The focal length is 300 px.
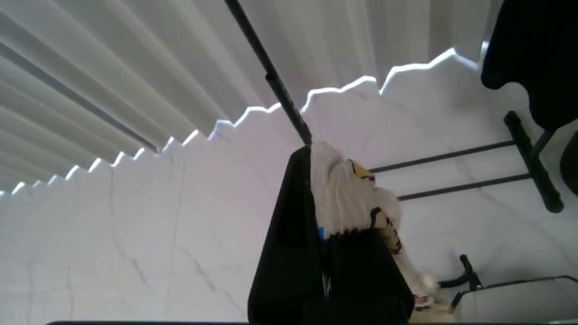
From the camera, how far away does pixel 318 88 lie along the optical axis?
1557mm

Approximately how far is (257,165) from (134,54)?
2.377 feet

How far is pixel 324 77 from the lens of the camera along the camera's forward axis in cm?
151.8

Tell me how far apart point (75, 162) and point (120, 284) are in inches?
35.65

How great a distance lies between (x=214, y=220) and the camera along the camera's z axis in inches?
55.41

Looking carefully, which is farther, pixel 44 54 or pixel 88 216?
pixel 88 216

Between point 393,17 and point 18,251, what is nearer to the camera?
point 393,17

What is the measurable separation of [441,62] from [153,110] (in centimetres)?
144.1

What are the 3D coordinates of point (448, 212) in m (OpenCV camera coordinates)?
(0.596, 0.180, 1.082)

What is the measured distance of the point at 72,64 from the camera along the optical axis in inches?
48.50

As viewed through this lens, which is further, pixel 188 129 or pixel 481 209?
pixel 188 129

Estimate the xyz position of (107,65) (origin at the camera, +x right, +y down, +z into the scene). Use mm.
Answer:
(-774, -426, 1263)

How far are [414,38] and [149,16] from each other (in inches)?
44.04

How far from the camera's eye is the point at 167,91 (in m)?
1.436

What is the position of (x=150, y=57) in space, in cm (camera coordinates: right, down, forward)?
(-59.1, -46.2, 126.8)

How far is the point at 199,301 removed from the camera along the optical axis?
1.255 meters

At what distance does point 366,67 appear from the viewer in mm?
1458

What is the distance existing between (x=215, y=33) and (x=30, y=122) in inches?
42.90

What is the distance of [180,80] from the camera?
1.416m

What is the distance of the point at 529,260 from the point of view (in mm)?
936

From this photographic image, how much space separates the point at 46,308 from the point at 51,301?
0.040 metres

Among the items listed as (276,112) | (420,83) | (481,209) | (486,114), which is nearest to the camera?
(481,209)

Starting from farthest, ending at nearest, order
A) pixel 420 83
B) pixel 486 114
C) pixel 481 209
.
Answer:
1. pixel 420 83
2. pixel 486 114
3. pixel 481 209
